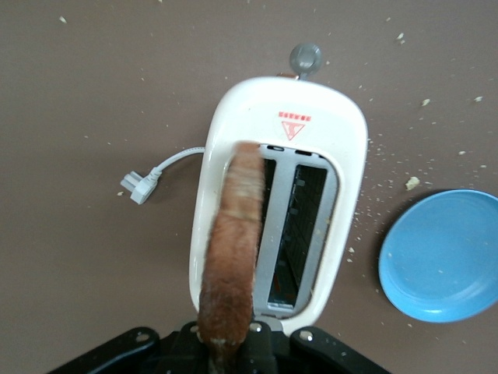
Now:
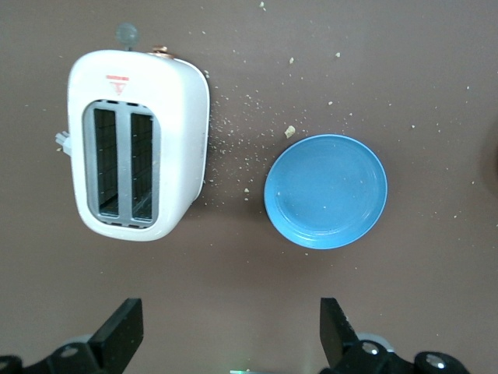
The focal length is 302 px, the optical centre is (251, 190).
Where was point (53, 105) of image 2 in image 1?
[122, 137]
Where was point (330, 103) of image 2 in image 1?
[461, 152]
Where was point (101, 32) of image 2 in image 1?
[200, 53]
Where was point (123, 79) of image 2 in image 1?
[302, 119]
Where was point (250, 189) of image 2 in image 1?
[355, 249]
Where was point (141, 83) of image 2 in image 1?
[324, 126]
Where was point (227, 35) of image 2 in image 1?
[354, 68]
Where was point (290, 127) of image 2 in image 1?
[413, 178]
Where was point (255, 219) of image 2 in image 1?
[356, 283]
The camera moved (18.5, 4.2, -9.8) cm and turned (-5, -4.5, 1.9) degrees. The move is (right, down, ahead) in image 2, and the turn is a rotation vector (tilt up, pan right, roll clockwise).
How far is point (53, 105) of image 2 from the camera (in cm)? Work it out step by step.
In image 1: (122, 137)
Lens distortion: small
Without the rotation = (122, 137) rotated by (5, 4.5, -1.9) degrees = (145, 115)
Shift in x = 145 - 53 = 92 px
Pixels from centre = 145 - 251 = -106 px
Depth = (focal length * move right - pixels from centre * move ahead) / shift = (302 * 18.5 - (-106) * (-9.8)) / 92 = (5587 - 1038.8) / 92 = 4548.2 / 92 = 49.4 cm
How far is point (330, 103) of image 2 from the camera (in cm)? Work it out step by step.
In image 1: (461, 152)
Lens distortion: small
Without the rotation = (461, 152) rotated by (5, 4.5, -1.9) degrees = (500, 114)
Shift in x = 500 - 330 = 170 px
Pixels from centre = 500 - 251 = 249 px
Depth = (focal length * move right - pixels from centre * move ahead) / shift = (302 * 18.5 - 249 * (-9.8)) / 170 = (5587 - (-2440.2)) / 170 = 8027.2 / 170 = 47.2 cm
